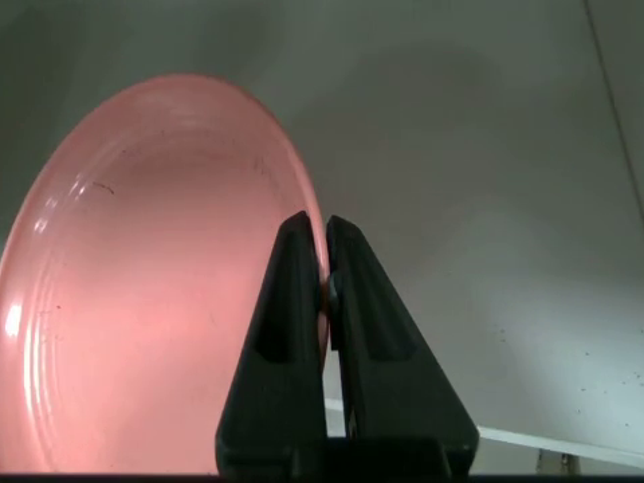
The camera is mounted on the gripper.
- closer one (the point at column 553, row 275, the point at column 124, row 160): the point at column 124, row 160
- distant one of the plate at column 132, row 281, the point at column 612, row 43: the point at column 612, row 43
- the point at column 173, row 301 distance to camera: 150 mm
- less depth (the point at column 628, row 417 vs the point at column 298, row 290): the point at column 298, row 290
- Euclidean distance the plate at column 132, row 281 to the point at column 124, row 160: 46 mm
